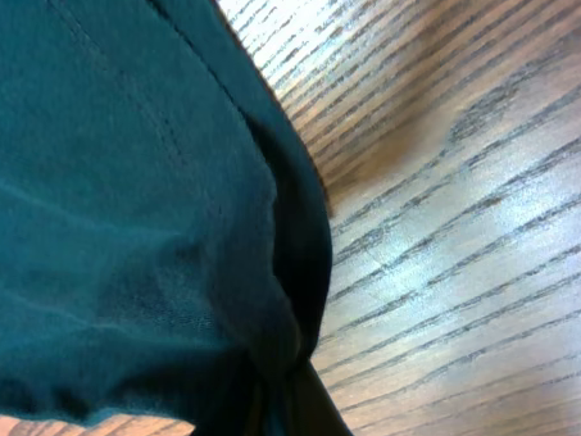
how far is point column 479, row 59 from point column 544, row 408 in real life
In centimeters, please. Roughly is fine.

~11 cm

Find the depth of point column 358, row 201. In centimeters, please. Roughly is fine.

~11 cm

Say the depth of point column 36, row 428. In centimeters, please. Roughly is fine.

~20 cm

